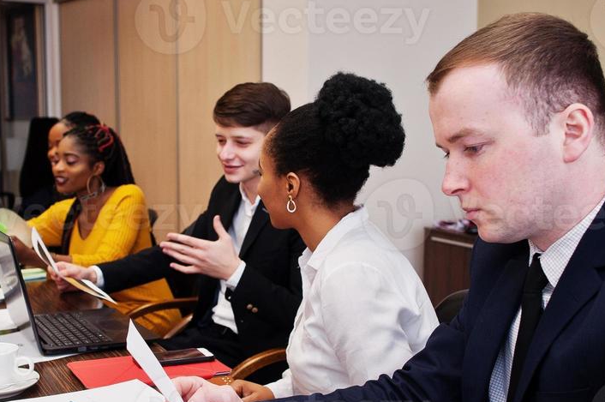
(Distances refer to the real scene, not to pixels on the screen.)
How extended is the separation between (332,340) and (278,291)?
0.69 metres

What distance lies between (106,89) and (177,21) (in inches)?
47.6

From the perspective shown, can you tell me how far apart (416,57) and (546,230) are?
155 inches

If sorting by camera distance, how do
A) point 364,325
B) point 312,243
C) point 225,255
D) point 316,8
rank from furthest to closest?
point 316,8 > point 225,255 > point 312,243 > point 364,325

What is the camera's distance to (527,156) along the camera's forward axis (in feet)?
4.13

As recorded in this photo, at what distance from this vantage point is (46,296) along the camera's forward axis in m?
2.81

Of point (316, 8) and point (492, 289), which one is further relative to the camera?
point (316, 8)

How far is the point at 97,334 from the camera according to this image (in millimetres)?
2109

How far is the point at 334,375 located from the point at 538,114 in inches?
33.4

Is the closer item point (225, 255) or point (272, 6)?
point (225, 255)

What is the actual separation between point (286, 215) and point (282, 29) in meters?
2.97

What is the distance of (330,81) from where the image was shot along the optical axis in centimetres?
208

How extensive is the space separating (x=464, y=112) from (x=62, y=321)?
1.44m

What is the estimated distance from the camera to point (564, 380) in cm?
122

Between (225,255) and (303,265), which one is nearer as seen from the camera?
(303,265)

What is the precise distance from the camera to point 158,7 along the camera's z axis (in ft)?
19.6

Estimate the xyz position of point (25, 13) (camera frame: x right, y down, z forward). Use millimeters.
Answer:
(-2440, -1650, 7206)

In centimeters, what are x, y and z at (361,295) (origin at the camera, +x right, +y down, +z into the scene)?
(12, 20, 179)

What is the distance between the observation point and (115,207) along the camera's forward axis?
11.9ft

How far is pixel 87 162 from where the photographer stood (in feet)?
11.9

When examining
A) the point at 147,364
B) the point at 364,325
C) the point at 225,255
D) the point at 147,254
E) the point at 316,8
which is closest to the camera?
the point at 147,364

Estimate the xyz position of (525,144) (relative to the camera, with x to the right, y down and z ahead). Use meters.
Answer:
(0.32, -0.08, 1.26)

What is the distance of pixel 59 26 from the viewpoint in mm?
7207
